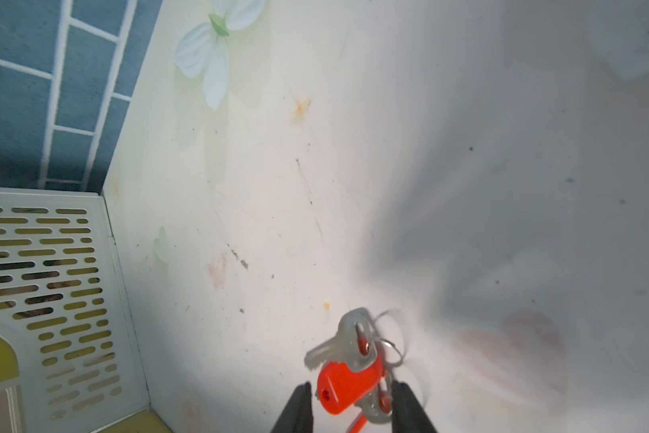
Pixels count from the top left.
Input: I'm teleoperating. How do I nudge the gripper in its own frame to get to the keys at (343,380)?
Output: left 0.1 inches, down 1.3 inches, forward 1.2 inches
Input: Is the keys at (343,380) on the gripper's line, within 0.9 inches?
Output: nope
